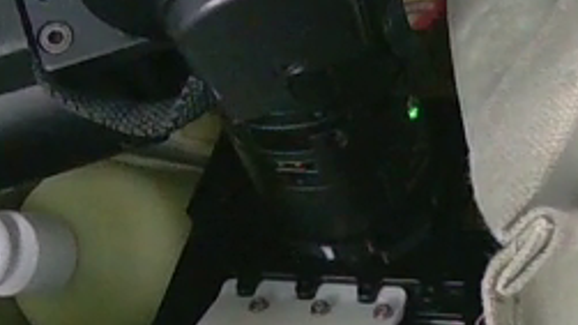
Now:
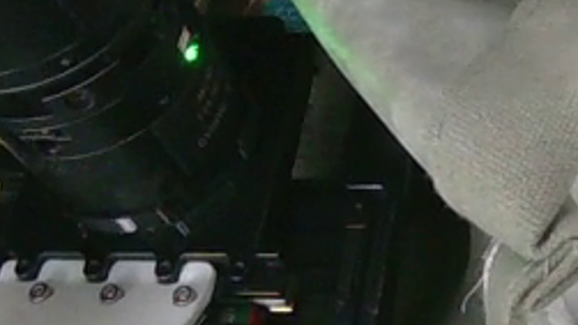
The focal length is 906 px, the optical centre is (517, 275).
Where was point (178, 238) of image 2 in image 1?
moved
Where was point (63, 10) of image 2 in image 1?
moved
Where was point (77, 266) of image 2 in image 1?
moved
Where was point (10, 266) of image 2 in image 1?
moved
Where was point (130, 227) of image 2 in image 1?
moved
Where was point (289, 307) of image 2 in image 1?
moved
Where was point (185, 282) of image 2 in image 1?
moved
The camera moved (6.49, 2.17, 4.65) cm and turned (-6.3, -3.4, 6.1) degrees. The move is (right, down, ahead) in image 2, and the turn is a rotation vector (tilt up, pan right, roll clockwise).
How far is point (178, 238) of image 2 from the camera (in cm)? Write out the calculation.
Same point in image 1: it moved, so can't triangulate
Depth ≈ 23.9 cm
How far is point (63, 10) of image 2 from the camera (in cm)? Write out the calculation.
Same point in image 1: it moved, so can't triangulate
Depth ≈ 18.0 cm
